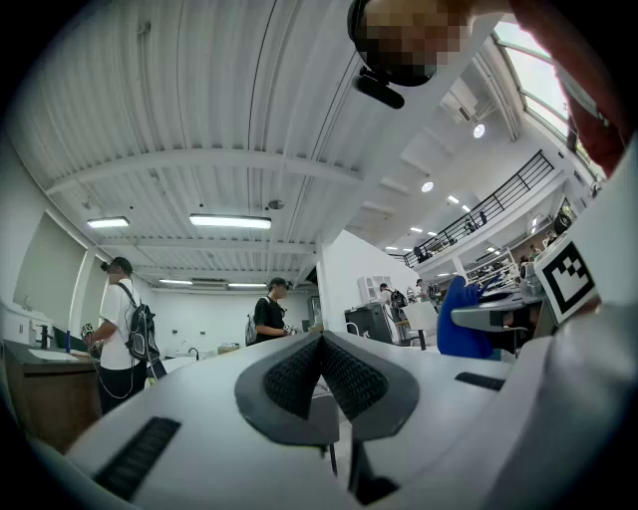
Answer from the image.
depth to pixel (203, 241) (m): 2.6
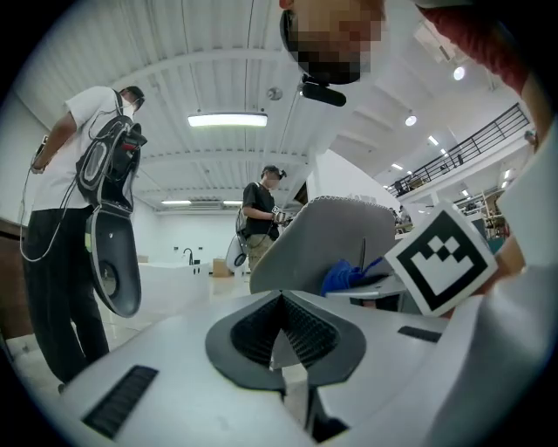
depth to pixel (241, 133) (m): 2.2
